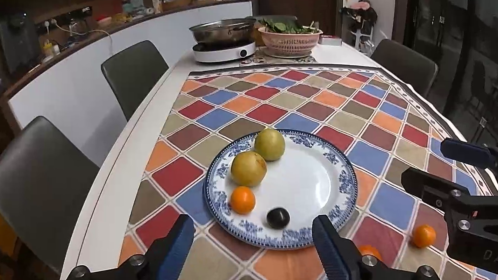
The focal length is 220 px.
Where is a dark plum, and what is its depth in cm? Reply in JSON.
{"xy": [278, 217], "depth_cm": 24.0}
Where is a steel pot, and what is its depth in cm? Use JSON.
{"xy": [225, 41], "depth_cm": 67.5}
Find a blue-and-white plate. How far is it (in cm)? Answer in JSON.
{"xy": [311, 177], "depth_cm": 30.6}
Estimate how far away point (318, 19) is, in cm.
191.9
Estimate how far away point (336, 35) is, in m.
1.906
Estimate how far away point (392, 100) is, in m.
0.486
